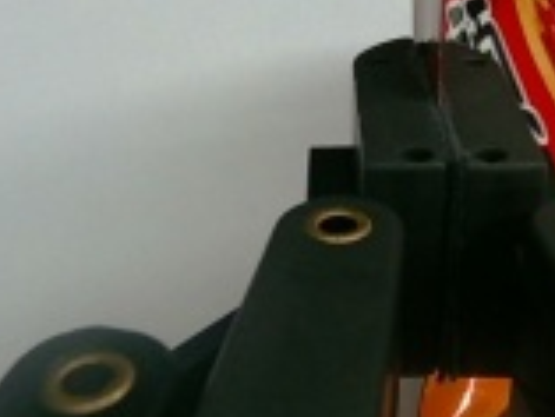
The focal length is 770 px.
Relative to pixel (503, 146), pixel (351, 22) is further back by 20 centimeters.
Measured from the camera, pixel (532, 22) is 18 centimeters away.
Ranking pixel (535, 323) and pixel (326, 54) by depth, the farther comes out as pixel (326, 54).
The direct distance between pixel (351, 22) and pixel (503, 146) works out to 21 centimeters.
